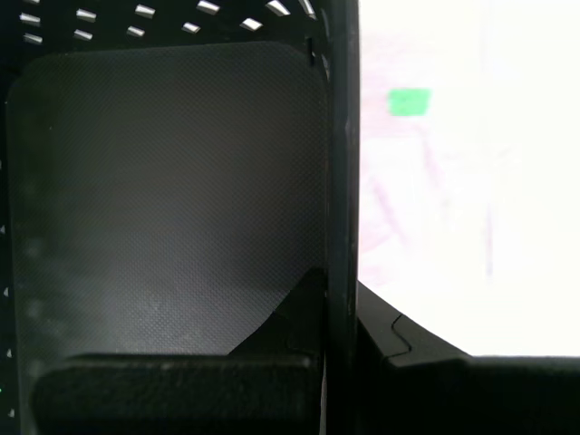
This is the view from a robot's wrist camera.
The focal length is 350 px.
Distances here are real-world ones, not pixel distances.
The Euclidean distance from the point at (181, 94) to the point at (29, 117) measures 7.7 cm.
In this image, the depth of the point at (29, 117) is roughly 16.1 cm.
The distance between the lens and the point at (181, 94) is 14.5 cm.
